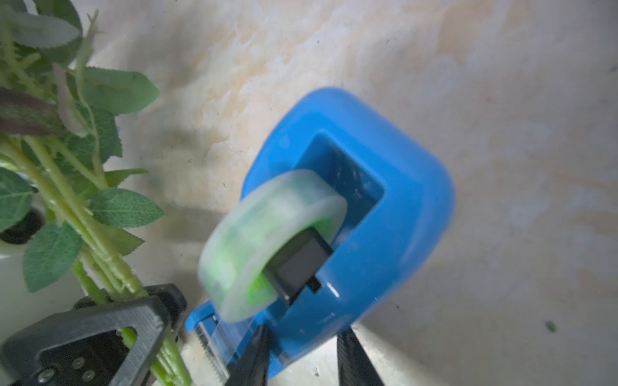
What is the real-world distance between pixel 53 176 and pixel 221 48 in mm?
108

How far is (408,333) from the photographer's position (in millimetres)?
87

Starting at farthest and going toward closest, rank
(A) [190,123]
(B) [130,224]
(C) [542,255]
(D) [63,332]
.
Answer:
(A) [190,123] → (B) [130,224] → (D) [63,332] → (C) [542,255]

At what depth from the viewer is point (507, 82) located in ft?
0.237

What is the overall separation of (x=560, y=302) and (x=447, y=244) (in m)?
0.034

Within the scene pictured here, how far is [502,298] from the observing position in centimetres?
7.5

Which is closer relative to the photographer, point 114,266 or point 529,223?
point 529,223

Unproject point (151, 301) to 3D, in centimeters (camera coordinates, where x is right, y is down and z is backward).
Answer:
(-7.1, 4.4, -10.0)

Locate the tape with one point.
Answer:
[384, 233]

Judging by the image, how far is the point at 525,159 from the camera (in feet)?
0.233

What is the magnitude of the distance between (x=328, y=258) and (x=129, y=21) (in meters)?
0.239

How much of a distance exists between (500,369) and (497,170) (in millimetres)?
64

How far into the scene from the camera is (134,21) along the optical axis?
0.569 ft

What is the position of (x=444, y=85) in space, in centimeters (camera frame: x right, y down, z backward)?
(5.1, -3.9, -8.0)

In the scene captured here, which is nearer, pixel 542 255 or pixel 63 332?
pixel 542 255

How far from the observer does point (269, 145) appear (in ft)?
0.285

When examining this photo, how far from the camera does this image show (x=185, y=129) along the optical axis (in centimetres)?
15.1

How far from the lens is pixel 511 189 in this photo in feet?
0.239
